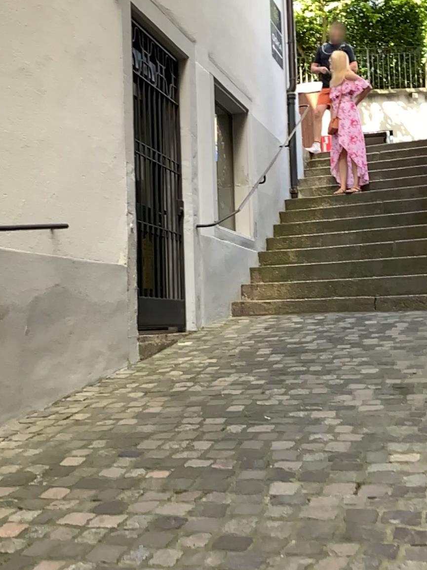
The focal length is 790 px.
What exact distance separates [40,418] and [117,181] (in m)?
1.66

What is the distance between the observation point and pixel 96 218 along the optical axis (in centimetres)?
438

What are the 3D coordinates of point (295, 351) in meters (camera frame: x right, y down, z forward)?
(0.48, 0.39, 4.67)

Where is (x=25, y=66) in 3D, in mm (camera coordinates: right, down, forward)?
(-911, -1057, 3781)

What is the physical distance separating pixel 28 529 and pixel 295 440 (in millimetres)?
1031

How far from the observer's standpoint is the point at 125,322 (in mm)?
4754

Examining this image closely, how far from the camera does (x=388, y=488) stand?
7.51 feet

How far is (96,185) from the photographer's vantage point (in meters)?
4.39

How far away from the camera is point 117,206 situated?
15.3 ft

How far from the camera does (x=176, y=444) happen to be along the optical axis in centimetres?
295

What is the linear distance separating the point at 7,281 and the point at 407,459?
6.39 feet

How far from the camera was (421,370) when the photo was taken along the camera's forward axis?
12.5 feet

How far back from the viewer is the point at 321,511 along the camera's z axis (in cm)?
217

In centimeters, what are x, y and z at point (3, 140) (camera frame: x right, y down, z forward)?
(-96, -66, 358)

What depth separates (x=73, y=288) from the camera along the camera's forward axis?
4.13 meters
